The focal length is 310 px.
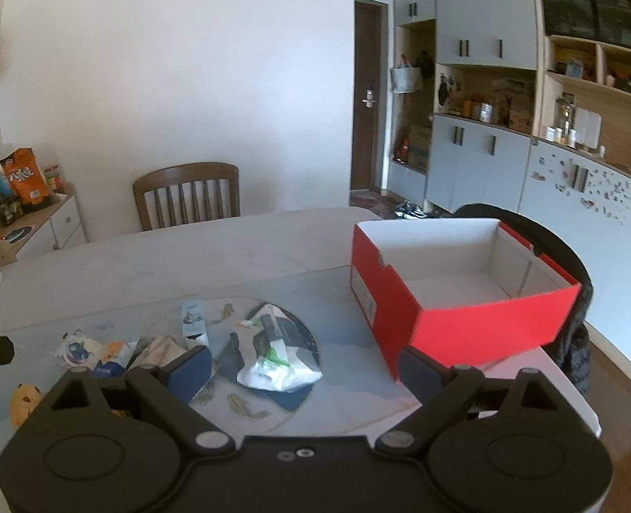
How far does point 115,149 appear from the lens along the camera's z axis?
1.07m

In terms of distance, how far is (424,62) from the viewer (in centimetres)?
261.1

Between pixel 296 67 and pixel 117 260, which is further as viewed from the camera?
pixel 296 67

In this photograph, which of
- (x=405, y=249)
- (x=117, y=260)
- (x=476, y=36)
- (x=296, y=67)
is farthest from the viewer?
(x=476, y=36)

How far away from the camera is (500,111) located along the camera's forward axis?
6.529ft

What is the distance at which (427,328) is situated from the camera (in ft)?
0.94

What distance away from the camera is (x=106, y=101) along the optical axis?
0.96 meters

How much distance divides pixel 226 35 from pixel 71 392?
54.61 inches

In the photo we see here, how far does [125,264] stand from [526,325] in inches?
27.18

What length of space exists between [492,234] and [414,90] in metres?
2.87

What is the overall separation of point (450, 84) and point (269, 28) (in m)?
1.92

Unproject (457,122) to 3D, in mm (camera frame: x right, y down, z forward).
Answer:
(1137, -1090, 2184)

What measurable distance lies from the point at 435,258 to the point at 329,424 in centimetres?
33.6

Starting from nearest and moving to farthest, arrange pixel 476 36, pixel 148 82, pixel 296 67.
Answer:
pixel 148 82
pixel 296 67
pixel 476 36

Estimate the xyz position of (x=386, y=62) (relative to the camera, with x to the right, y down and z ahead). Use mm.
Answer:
(726, -1974, 2693)

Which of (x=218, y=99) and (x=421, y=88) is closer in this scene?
(x=218, y=99)

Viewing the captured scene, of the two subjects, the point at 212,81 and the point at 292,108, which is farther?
the point at 292,108

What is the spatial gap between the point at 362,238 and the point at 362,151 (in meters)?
3.08

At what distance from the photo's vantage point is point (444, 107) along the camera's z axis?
7.808 ft

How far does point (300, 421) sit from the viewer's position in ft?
0.94

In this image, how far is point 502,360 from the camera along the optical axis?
0.35 meters

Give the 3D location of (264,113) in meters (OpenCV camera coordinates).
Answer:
(-0.217, -0.621, 1.250)

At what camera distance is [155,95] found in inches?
40.92
